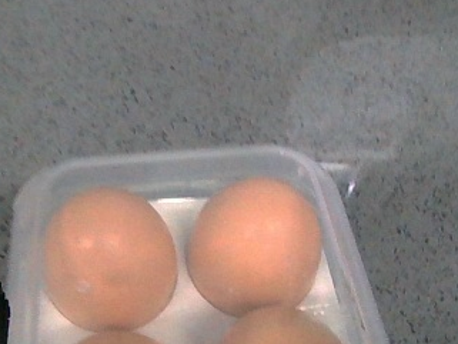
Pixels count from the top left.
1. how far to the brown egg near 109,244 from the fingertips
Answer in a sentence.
The brown egg near 109,244 is located 6.2 cm from the end effector's fingertips.
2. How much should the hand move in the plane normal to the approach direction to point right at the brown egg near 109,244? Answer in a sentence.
Aligning the claw with the brown egg near 109,244 in the tool frame takes 3.0 cm left and 2.3 cm down.
